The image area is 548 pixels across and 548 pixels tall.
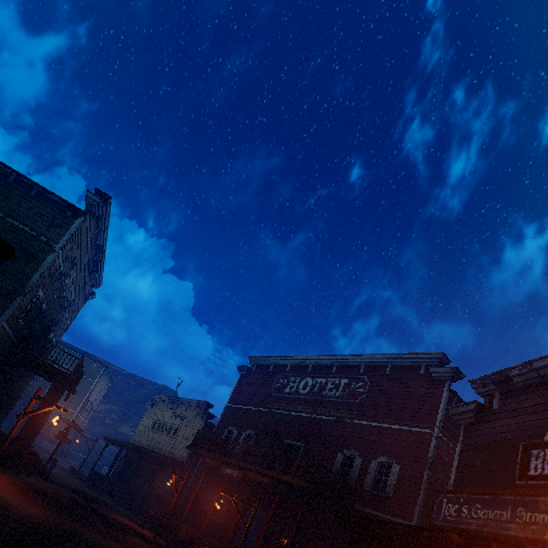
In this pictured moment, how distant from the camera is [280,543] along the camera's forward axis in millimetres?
20041

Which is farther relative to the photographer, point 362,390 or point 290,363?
point 290,363

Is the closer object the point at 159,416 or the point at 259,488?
the point at 259,488

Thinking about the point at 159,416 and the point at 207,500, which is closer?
the point at 207,500

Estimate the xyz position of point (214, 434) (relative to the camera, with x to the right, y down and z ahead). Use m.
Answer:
(-4.32, 11.47, 29.11)

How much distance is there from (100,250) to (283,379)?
14363mm

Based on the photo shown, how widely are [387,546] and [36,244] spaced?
17614 mm

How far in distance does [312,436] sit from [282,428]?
2.59m

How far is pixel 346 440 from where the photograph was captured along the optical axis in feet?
70.6

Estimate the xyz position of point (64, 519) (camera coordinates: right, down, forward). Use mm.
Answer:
(-6781, 7973, 12648)

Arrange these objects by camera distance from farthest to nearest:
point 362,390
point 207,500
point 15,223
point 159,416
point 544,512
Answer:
1. point 159,416
2. point 207,500
3. point 362,390
4. point 15,223
5. point 544,512

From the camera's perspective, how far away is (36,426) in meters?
22.2

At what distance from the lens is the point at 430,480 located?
17.8 meters

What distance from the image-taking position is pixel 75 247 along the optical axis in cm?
2111

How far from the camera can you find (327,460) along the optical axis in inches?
844

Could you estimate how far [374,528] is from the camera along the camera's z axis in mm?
11186

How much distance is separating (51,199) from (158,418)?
22.9 m

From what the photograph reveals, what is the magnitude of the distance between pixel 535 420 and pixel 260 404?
19.1 metres

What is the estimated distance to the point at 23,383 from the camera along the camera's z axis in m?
26.1

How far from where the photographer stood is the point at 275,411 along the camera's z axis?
26.5m

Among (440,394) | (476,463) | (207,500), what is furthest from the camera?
(207,500)

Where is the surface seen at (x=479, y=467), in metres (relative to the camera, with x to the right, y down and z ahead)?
(5.69, 5.47, 11.99)

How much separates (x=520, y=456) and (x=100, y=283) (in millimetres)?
28409
